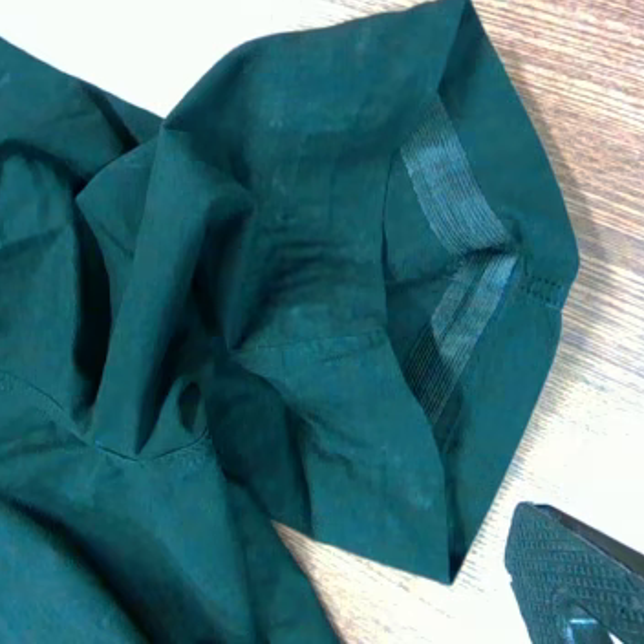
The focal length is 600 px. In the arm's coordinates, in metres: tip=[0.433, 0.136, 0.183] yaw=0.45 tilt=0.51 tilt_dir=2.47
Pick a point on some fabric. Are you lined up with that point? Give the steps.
Fabric: pixel (134, 330)
Spot straight below the gripper: (328, 405)
Offset right in the image ≈ -0.067 m
Offset up in the image ≈ 0.032 m
Image right, in the arm's axes = (cos(yaw), sin(yaw)) = (cos(0.45), sin(0.45)) = (0.900, 0.435)
Image up, in the arm's axes = (-sin(yaw), cos(yaw)) = (-0.435, 0.900)
Move = offset right × image right + offset up × image up = -0.067 × (0.900, 0.435) + 0.032 × (-0.435, 0.900) = (-0.074, 0.000) m
Target = tip + move = (0.433, 0.136) + (-0.074, 0.000) = (0.359, 0.136) m
Distance to move = √((-0.074)² + 0.000²) = 0.074 m
Lined up (within 0.02 m)? 0.074 ≥ 0.02, so no
